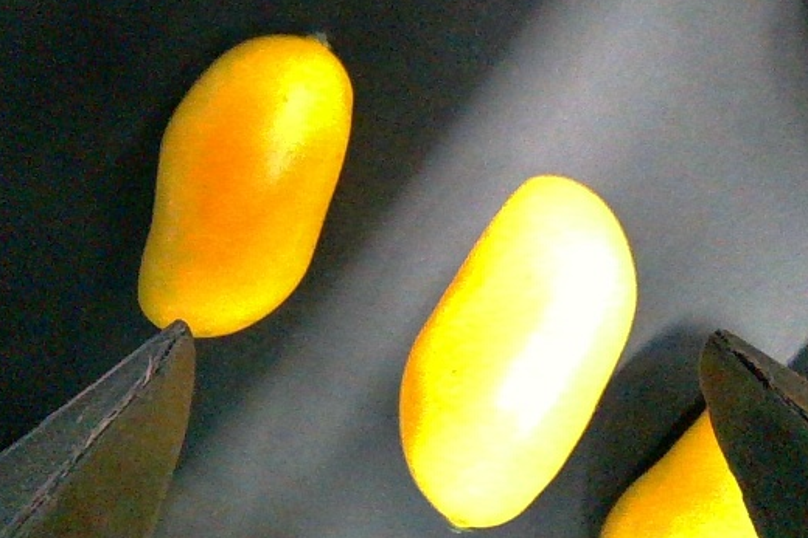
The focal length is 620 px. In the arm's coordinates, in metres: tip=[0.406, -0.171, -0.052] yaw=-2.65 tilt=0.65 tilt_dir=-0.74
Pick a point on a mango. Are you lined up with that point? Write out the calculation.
Mango: pixel (518, 350)
Where the gripper would land, going straight down: (494, 307)
Gap right in the picture ≈ 0.008 m
Gap up in the picture ≈ -0.012 m
Picture right, in the arm's axes = (cos(yaw), sin(yaw)) = (cos(-2.65), sin(-2.65)) = (-0.882, -0.472)
Picture up, in the arm's axes = (-sin(yaw), cos(yaw)) = (0.472, -0.882)
Move = gap right × picture right + gap up × picture up = 0.008 × (-0.882, -0.472) + (-0.012) × (0.472, -0.882) = (-0.013, 0.007) m
Goal = tip + move = (0.406, -0.171) + (-0.013, 0.007) = (0.393, -0.164) m
Distance to move = √((-0.013)² + 0.007²) = 0.015 m
Lined up (within 0.02 m)? 0.015 < 0.02, so yes
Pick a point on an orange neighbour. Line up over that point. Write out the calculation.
Orange neighbour: pixel (249, 187)
Where the gripper would land, going straight down: (494, 307)
Gap right in the picture ≈ -0.079 m
Gap up in the picture ≈ 0.037 m
Picture right, in the arm's axes = (cos(yaw), sin(yaw)) = (cos(-2.65), sin(-2.65)) = (-0.882, -0.472)
Picture up, in the arm's axes = (-sin(yaw), cos(yaw)) = (0.472, -0.882)
Move = gap right × picture right + gap up × picture up = -0.079 × (-0.882, -0.472) + 0.037 × (0.472, -0.882) = (0.087, 0.005) m
Goal = tip + move = (0.406, -0.171) + (0.087, 0.005) = (0.493, -0.166) m
Distance to move = √(0.087² + 0.005²) = 0.087 m
Lined up before moving (within 0.02 m)? 0.087 ≥ 0.02, so no
